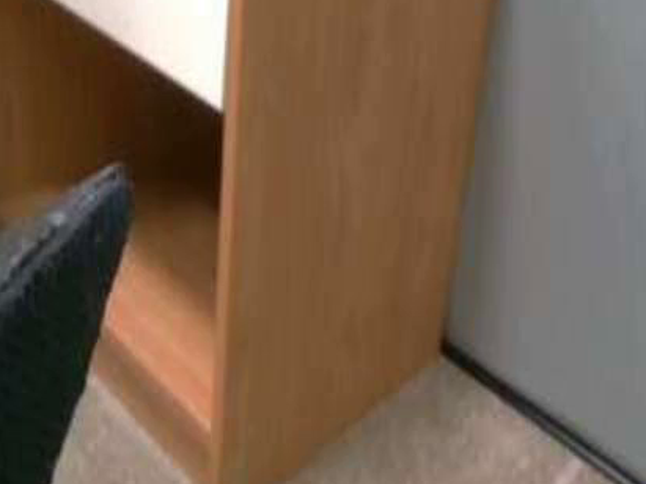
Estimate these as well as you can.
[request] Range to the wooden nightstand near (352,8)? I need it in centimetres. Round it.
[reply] approx. 56 centimetres
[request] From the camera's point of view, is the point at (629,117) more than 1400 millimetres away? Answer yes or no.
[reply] no
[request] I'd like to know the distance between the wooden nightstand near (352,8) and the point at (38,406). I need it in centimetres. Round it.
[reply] approx. 49 centimetres
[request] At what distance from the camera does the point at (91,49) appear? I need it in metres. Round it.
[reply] approx. 0.87 metres
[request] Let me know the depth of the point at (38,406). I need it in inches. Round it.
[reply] approx. 4 inches
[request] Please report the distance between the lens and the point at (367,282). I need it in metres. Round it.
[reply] approx. 0.70 metres
